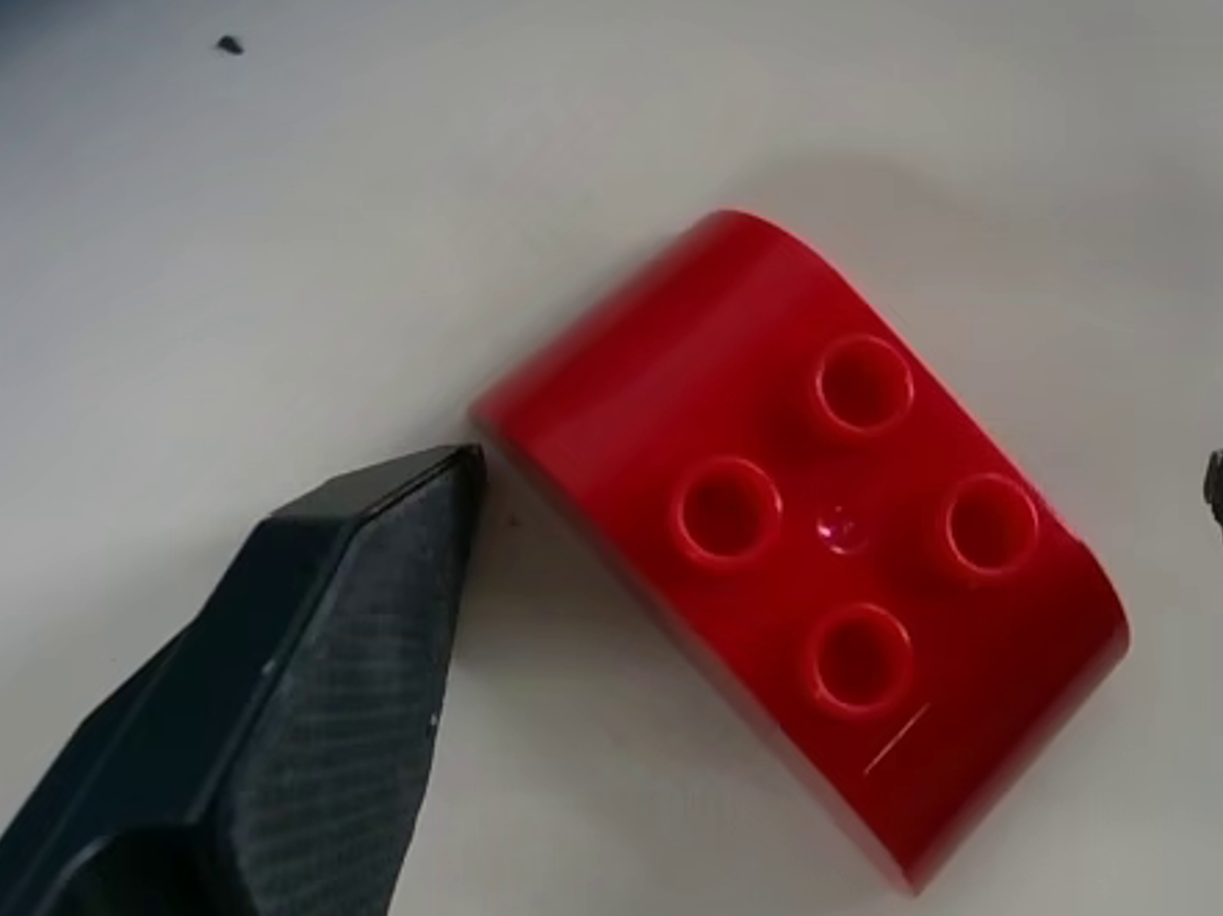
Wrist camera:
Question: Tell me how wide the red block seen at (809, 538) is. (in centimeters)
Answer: 3.1 centimeters

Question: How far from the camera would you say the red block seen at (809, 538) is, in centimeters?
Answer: 9.2 centimeters

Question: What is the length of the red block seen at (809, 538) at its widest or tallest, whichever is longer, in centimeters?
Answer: 5.4 centimeters

